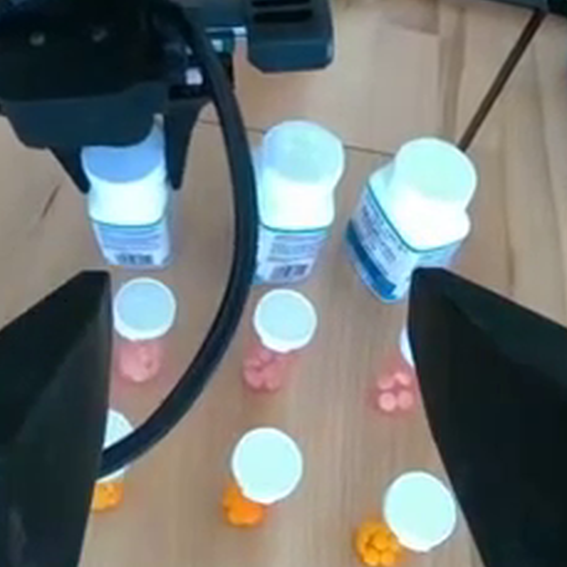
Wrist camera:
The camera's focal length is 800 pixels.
Would 'it's to the left of the white cap @ (x=266, y=459)' be a correct hint for locating the bottle @ (x=409, y=226) in this photo?
No
A point one quarter of the way from the white cap @ (x=266, y=459) toward the bottle @ (x=409, y=226) lies on which side of the white cap @ (x=266, y=459), right or left?
Right
Turn the image a quarter turn counterclockwise. Which of the white cap @ (x=266, y=459) or the bottle @ (x=409, y=226) would then be further left?
The bottle
